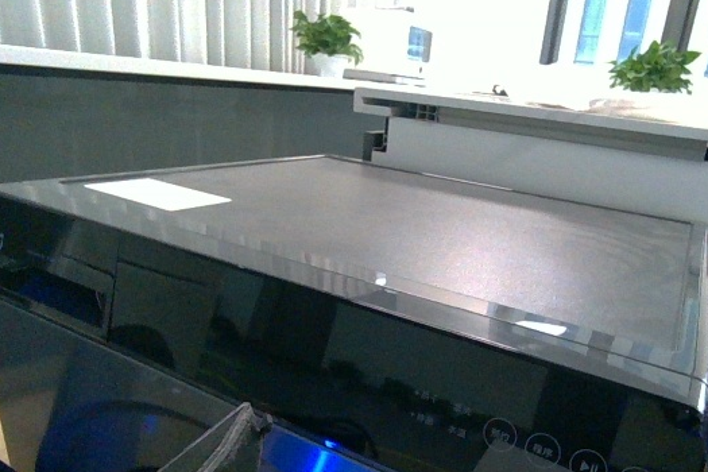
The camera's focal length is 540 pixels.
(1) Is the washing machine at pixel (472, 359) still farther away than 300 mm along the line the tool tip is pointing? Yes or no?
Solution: No.
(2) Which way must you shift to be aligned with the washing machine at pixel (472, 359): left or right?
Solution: right
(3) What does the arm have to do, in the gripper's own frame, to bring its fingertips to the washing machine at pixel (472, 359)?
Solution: Right: 17 mm, then down: 104 mm, then forward: 154 mm.
